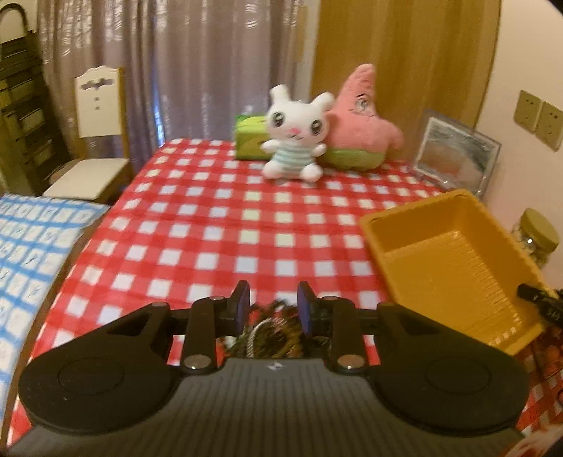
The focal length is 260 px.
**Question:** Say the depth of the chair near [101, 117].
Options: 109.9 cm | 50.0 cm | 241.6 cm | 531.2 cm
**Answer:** 109.9 cm

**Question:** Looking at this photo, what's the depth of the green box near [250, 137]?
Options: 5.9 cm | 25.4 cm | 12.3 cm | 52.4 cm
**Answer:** 52.4 cm

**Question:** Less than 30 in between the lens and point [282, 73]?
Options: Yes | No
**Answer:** No

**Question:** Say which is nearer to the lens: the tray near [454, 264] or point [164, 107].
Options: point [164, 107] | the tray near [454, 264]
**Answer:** the tray near [454, 264]

